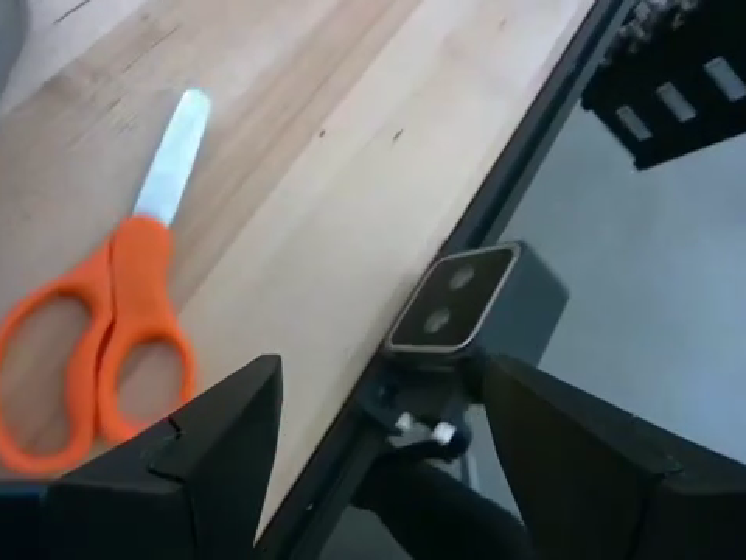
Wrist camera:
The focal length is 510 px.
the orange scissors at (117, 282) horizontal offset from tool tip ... Left by 7.8 centimetres.
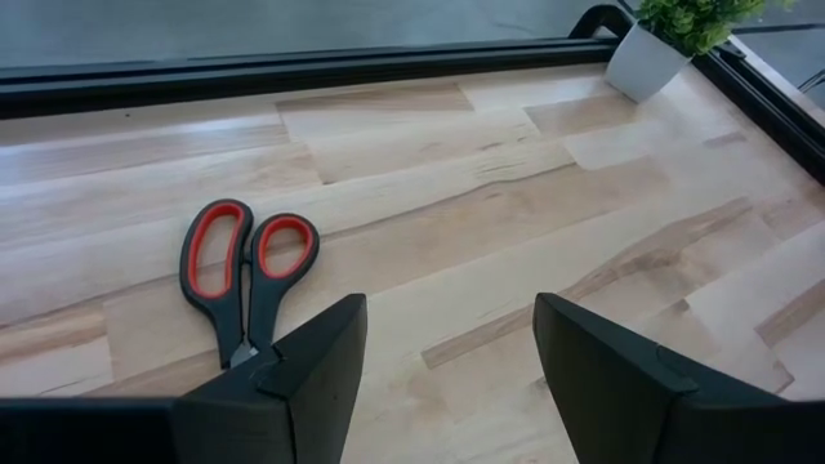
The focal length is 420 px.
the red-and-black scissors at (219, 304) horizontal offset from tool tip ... Left by 11.5 centimetres.
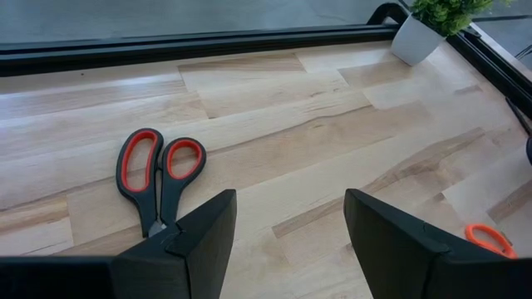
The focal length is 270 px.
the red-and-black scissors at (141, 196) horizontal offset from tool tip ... Left by 11.5 centimetres.
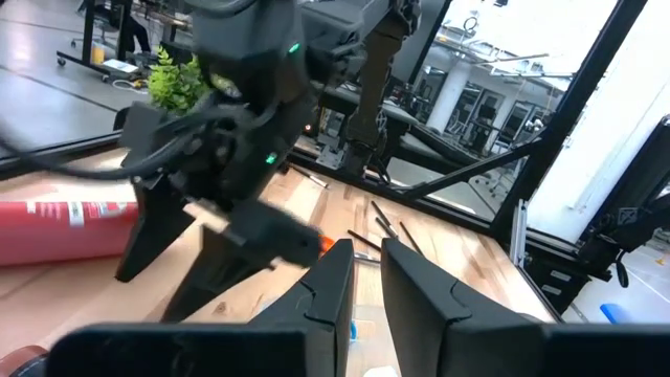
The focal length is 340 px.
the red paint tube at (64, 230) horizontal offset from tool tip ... Left by 23.7 centimetres.
